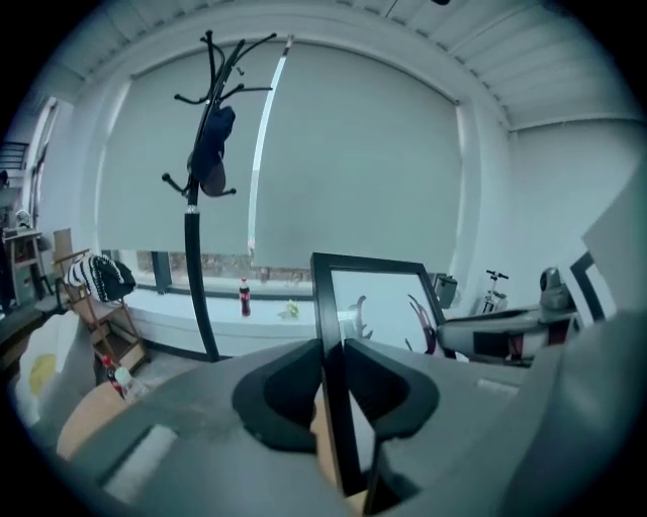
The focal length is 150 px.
How distant is the coat stand located at x=195, y=252 from the spot at pixel x=339, y=237? Use centimeters.
77.6
How much more remote from the camera is the spot at pixel x=262, y=302 than the spot at pixel x=194, y=178? Use centimeters.
73.5
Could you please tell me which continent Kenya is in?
Kenya is in Africa.
Is the distance from the camera to the spot at pixel x=339, y=237 smaller than the distance from the camera to the coat stand located at x=195, y=252? Reply YES or NO.
NO
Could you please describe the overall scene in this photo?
This is a wide, fisheye view of a bright room with white walls and large pale blinds pulled most of the way down over the windows. A dark-framed rectangular object stands between the gripper's two black fingers, with a tall black rack behind it. Around the room there are also a wooden chair, some bottles and various other furnishings.
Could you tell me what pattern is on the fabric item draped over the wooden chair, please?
Black and white stripes
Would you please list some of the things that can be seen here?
I can see a black rack with hooks, window blinds, a dark rectangular frame, a wooden chair, bottles with red caps and a pair of black gripper fingers.
